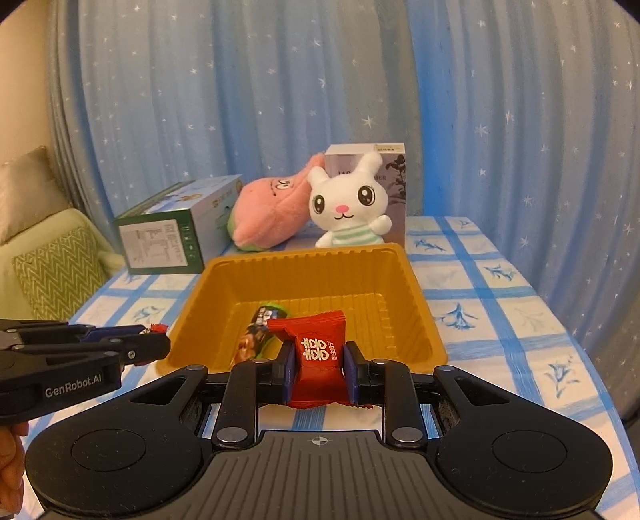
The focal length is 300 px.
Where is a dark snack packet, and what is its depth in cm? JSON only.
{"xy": [256, 336], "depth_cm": 33.9}
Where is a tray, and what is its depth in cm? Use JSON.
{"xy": [367, 282], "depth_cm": 41.2}
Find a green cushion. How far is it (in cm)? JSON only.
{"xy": [63, 286], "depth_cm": 85.4}
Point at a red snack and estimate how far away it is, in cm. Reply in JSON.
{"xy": [319, 336], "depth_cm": 14.1}
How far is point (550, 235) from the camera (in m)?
0.565
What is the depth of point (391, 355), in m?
0.327
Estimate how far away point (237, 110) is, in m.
0.736
